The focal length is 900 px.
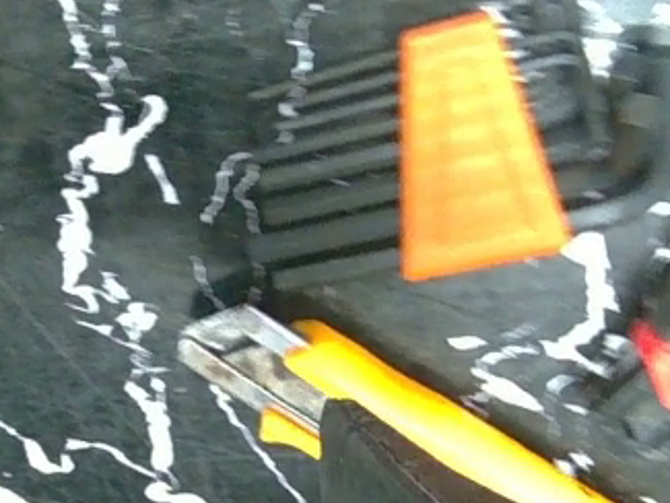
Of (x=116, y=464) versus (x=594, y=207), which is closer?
(x=594, y=207)

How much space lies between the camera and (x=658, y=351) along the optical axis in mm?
186

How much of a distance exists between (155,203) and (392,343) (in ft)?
0.197

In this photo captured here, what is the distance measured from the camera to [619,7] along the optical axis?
0.172 meters

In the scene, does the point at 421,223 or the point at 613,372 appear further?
the point at 613,372

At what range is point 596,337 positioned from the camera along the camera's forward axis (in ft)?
0.661

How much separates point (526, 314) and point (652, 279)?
0.025 metres

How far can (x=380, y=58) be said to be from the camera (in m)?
0.173

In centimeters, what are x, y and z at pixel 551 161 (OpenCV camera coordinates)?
(3.8, -1.6, 17.6)

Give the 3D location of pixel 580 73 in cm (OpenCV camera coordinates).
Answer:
(4.2, -3.1, 17.2)

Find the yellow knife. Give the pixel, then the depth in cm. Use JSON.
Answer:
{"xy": [471, 438], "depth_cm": 20.2}

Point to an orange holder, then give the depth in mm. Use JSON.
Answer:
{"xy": [483, 170], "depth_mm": 173}

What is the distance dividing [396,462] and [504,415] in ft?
0.336

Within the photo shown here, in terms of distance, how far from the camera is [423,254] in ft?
0.598

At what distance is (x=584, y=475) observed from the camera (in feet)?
0.713

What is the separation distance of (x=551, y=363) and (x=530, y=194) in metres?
0.046

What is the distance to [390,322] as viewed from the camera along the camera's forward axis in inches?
7.81

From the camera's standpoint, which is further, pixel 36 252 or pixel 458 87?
pixel 36 252

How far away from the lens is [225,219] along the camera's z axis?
0.187 metres
